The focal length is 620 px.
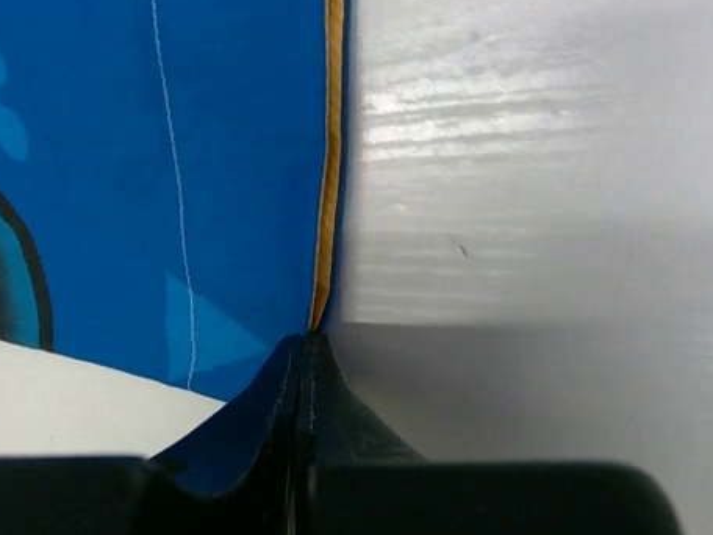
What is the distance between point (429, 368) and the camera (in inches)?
5.51

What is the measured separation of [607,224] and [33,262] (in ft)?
0.547

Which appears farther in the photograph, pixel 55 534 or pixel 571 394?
pixel 571 394

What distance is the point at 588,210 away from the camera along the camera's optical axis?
4.65 inches

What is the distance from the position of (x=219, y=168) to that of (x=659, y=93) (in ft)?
0.311

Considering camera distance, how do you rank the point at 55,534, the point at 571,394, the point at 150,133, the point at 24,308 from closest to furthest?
1. the point at 55,534
2. the point at 571,394
3. the point at 150,133
4. the point at 24,308

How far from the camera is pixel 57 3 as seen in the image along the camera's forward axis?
0.157 metres

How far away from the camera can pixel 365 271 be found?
14.2 cm

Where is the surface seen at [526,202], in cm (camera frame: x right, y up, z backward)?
(3.3, 1.3, -12.3)

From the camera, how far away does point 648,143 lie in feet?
0.365

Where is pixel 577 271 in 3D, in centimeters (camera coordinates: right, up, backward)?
(4.3, -0.1, -12.1)

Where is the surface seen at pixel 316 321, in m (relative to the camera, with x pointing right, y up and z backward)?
(-0.010, -0.013, -0.148)

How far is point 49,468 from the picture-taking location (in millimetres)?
33

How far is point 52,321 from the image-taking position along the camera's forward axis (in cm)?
19.5

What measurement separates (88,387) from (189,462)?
0.139 meters

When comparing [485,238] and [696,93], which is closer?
[696,93]

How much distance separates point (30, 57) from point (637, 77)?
15.2 cm

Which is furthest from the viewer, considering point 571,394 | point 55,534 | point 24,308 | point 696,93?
point 24,308

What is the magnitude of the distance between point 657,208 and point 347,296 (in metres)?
0.067

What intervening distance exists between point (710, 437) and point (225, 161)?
117 millimetres

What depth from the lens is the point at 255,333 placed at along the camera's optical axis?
6.19 inches

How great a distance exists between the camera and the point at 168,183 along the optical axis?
15.7 centimetres

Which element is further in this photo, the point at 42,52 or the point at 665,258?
the point at 42,52
